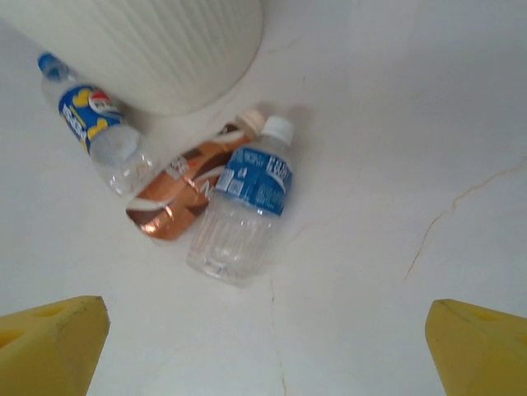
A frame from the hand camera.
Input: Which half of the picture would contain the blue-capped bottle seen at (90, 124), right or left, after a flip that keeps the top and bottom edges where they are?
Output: right
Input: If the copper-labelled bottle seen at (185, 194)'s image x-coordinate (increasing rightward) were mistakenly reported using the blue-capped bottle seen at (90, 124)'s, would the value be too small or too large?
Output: too small
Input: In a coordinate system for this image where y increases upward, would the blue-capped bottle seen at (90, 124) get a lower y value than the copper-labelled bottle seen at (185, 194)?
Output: no
